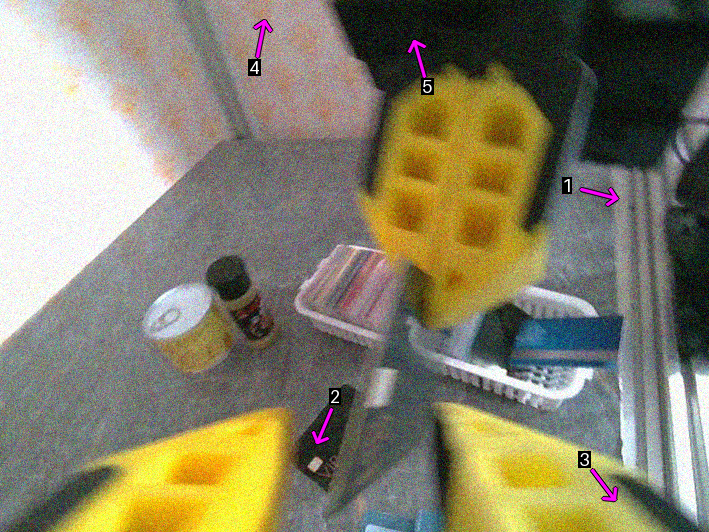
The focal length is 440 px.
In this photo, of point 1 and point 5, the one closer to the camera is point 5.
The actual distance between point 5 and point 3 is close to 114 mm.
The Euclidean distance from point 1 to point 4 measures 628 mm.
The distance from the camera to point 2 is 380 mm.
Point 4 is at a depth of 753 mm.
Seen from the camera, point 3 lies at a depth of 56 mm.
